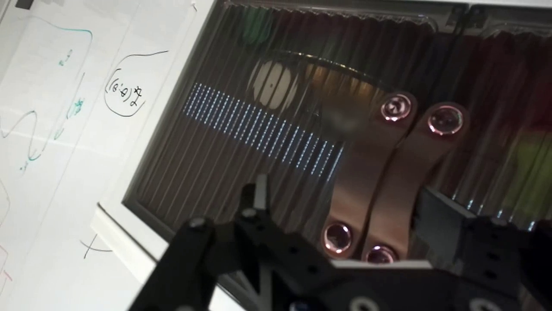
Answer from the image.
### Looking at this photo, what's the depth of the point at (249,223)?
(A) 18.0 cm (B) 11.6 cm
(B) 11.6 cm

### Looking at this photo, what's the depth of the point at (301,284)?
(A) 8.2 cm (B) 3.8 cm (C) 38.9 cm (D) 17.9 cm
(A) 8.2 cm

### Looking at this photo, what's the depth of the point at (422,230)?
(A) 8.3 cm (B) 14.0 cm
(B) 14.0 cm

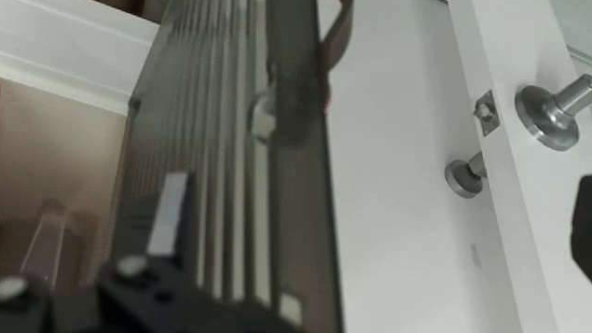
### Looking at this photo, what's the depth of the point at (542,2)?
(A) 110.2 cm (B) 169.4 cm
(A) 110.2 cm

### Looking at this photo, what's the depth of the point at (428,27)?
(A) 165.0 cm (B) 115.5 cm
(B) 115.5 cm

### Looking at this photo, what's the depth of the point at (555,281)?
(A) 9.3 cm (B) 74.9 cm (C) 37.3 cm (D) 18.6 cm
(B) 74.9 cm

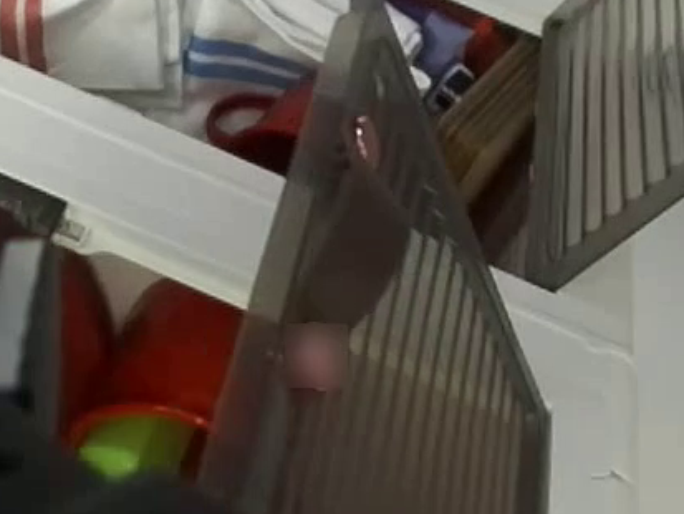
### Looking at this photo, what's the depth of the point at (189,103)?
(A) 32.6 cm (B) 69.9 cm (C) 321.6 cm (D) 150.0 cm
(B) 69.9 cm

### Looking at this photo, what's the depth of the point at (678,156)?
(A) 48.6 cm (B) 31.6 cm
(A) 48.6 cm

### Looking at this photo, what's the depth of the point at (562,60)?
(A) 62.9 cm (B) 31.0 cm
(A) 62.9 cm

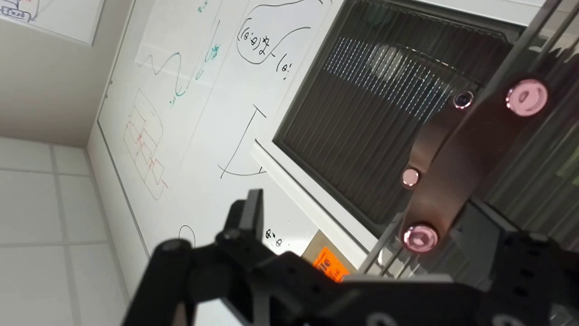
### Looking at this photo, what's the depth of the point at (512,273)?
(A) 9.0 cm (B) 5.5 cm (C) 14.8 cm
(A) 9.0 cm

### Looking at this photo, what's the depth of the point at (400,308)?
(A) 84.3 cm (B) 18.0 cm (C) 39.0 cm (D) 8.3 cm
(D) 8.3 cm

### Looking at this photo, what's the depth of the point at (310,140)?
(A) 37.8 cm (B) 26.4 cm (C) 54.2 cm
(A) 37.8 cm

